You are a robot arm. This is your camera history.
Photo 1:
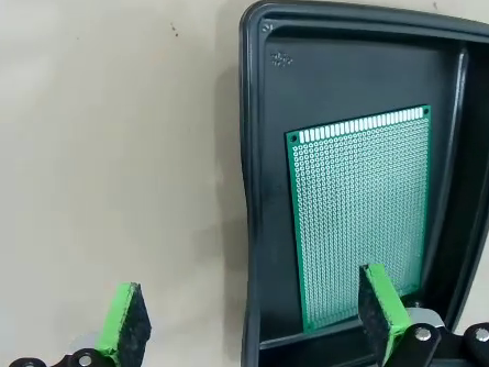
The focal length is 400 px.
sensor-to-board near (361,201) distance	19.0 cm
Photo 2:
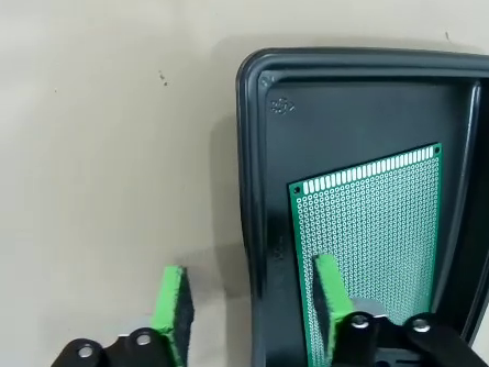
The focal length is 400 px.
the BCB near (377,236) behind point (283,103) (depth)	3.6 cm
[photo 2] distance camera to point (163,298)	12.1 cm
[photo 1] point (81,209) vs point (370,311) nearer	point (370,311)
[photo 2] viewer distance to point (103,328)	15.6 cm
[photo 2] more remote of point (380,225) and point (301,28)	point (380,225)
